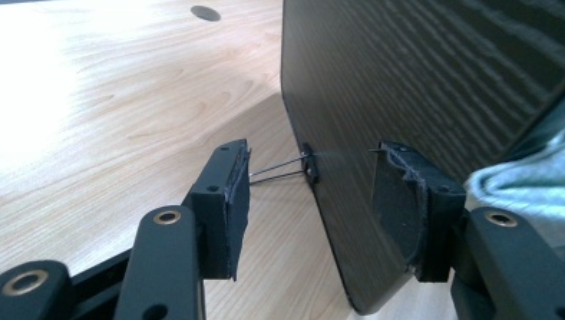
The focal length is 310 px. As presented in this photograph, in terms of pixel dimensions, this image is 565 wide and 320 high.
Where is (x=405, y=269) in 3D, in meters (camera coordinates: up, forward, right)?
(-0.057, 0.163, 0.065)

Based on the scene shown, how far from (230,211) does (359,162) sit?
0.461ft

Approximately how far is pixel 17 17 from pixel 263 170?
1.082 feet

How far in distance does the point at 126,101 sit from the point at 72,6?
192 mm

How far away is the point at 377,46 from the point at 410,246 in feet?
0.389

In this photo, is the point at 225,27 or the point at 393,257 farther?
the point at 225,27

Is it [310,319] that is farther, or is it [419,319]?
[419,319]

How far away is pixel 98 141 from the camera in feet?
0.916

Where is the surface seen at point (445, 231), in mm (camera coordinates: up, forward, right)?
(-18, 79, 41)

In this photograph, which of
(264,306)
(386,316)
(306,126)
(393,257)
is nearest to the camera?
(393,257)

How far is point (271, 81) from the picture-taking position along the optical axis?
44.5cm

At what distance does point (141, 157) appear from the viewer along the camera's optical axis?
0.284m

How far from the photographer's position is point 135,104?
32.5 cm

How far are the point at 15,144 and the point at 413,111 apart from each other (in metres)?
0.297

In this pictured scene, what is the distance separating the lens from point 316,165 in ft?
1.007

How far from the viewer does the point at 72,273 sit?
0.205m

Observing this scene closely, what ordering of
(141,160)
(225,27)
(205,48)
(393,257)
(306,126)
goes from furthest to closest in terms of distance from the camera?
(225,27)
(205,48)
(306,126)
(141,160)
(393,257)

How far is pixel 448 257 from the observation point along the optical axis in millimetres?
80

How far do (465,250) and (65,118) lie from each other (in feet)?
1.071

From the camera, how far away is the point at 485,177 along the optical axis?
0.340 feet

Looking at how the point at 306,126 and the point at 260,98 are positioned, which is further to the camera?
the point at 260,98

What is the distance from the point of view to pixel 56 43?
0.344 metres

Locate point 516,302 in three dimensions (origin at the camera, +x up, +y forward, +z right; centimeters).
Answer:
(-2.3, 5.1, 3.9)
